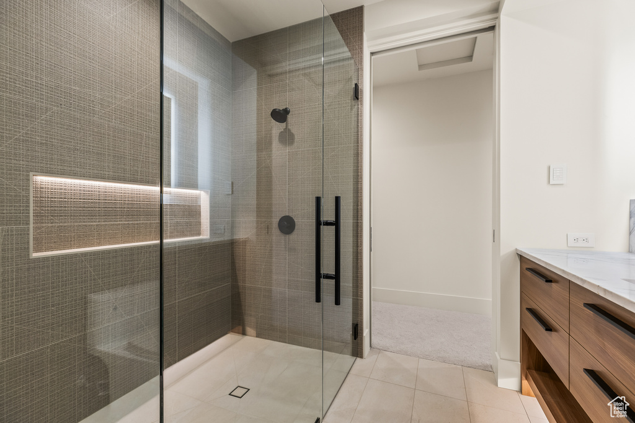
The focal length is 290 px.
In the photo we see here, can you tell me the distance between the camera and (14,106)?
3.52ft

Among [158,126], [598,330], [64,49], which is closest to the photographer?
[598,330]

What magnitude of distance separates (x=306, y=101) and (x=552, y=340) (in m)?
1.57

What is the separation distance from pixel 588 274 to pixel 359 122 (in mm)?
1597

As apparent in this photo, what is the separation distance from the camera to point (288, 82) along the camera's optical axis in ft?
3.92

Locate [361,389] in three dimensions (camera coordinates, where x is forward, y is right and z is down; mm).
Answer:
(1790, 273, 1113)

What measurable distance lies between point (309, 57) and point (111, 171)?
109 centimetres

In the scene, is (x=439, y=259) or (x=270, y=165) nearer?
(x=270, y=165)

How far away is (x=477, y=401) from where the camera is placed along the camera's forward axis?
5.48 feet

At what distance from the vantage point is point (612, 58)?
64.7 inches

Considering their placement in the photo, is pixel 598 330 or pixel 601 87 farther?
pixel 601 87

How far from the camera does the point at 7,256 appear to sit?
1.05m

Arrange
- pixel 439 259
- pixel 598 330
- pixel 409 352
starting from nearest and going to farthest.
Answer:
pixel 598 330 → pixel 409 352 → pixel 439 259

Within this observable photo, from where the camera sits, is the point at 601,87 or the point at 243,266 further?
the point at 601,87

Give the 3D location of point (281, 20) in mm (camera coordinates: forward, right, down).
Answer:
(1188, -150, -792)

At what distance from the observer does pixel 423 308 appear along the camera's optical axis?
335 centimetres

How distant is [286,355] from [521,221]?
1.61 m

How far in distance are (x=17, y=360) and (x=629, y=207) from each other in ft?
9.81

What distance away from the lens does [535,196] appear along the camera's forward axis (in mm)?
1756

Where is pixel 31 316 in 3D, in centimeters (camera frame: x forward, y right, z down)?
(111, -111, 41)

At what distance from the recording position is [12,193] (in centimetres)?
107

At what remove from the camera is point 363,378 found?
6.26 feet

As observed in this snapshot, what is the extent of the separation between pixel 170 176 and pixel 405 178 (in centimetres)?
312
